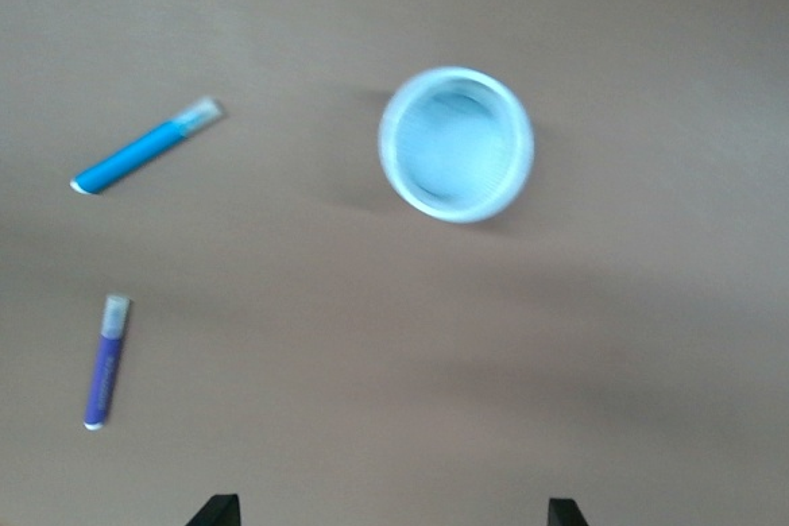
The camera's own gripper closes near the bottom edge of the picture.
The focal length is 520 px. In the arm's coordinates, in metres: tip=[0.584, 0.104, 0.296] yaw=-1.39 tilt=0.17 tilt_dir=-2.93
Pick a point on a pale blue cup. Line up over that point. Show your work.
Pale blue cup: pixel (456, 135)
Where the gripper would land: (416, 292)
Error right in the image ≈ 0.033 m
Error up in the image ≈ 0.126 m
Image right, in the arm's axes = (cos(yaw), sin(yaw)) = (cos(-1.39), sin(-1.39)) = (0.180, -0.984)
Image up, in the arm's axes = (-sin(yaw), cos(yaw)) = (0.984, 0.180)
Move = error right × image right + error up × image up = 0.033 × (0.180, -0.984) + 0.126 × (0.984, 0.180) = (0.130, -0.010) m
New position = tip + move = (0.584, 0.104) + (0.130, -0.010) = (0.714, 0.094) m
Distance to move = √(0.130² + (-0.010)²) = 0.130 m
Lined up already (within 0.02 m)? 0.130 ≥ 0.02, so no
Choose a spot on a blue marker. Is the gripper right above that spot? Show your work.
Blue marker: pixel (205, 112)
Where the gripper would land: (416, 292)
Error right in the image ≈ -0.159 m
Error up in the image ≈ 0.146 m
Image right, in the arm's axes = (cos(yaw), sin(yaw)) = (cos(-1.39), sin(-1.39)) = (0.180, -0.984)
Image up, in the arm's axes = (-sin(yaw), cos(yaw)) = (0.984, 0.180)
Move = error right × image right + error up × image up = -0.159 × (0.180, -0.984) + 0.146 × (0.984, 0.180) = (0.115, 0.183) m
New position = tip + move = (0.584, 0.104) + (0.115, 0.183) = (0.699, 0.287) m
Distance to move = √(0.115² + 0.183²) = 0.216 m
Lined up (within 0.02 m)? 0.216 ≥ 0.02, so no
